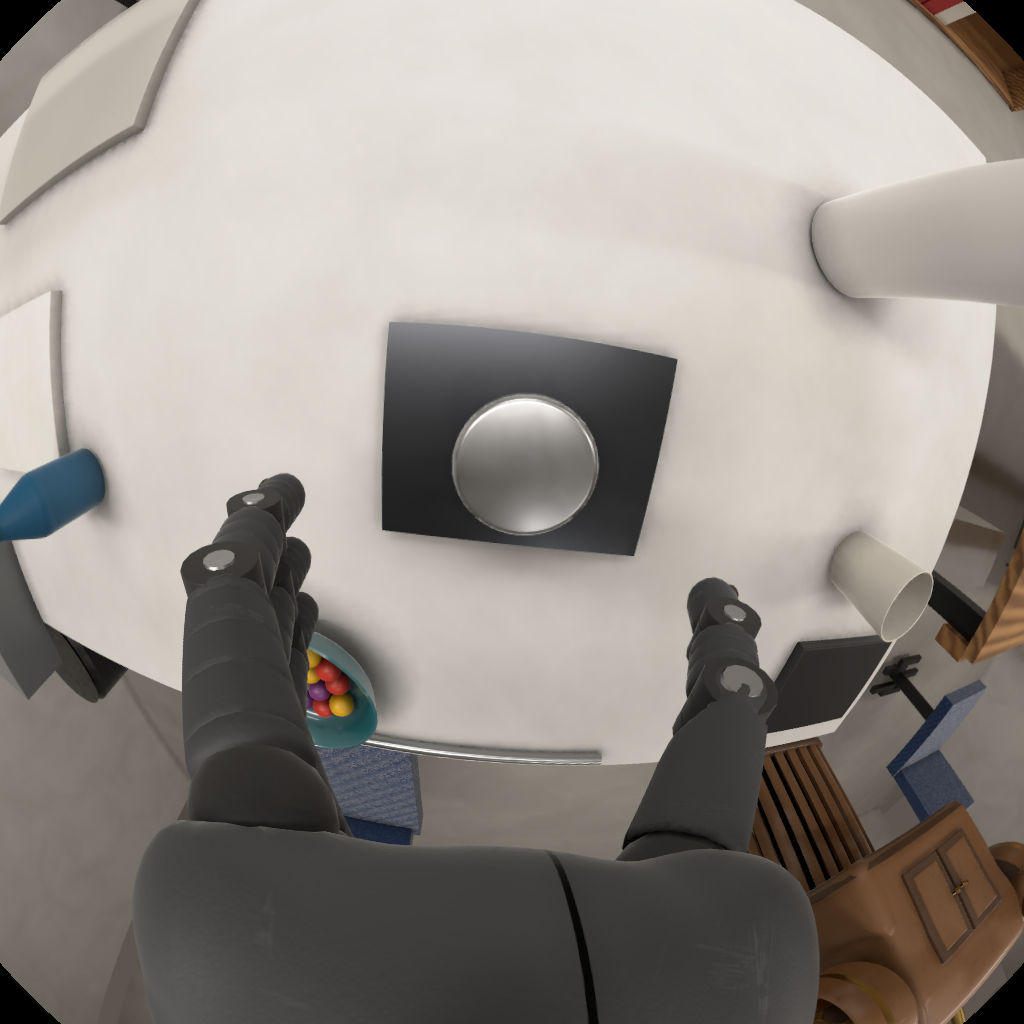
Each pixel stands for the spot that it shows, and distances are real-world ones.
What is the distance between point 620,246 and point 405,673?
37.6cm

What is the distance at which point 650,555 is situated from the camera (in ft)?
0.98

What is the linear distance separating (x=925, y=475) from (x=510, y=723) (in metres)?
0.51

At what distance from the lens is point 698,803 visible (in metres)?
0.05

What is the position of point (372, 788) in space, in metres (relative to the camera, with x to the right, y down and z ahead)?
(-0.326, 0.646, 0.772)

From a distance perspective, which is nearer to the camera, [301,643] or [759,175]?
[301,643]

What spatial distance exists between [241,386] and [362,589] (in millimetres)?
183

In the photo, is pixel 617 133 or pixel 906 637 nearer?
pixel 617 133

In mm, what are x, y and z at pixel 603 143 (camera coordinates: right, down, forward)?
(59, -236, 184)

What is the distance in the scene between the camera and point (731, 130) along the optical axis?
0.17 m

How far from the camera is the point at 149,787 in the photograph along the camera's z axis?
1.43m

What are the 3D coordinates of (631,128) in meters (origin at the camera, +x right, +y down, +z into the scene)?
(0.078, -0.251, 0.178)

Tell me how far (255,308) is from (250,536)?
239 mm

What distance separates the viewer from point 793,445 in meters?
0.26

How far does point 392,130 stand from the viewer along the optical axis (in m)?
0.18

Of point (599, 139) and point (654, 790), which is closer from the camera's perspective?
point (654, 790)

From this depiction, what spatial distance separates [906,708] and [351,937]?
134.69 inches

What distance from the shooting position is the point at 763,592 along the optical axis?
31.5cm

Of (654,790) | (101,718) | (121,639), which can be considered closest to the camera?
(654,790)

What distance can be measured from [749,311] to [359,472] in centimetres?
29.4

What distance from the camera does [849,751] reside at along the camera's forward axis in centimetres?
174.9

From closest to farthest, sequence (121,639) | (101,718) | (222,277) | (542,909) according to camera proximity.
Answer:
(542,909), (222,277), (121,639), (101,718)

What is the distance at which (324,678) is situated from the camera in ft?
1.01
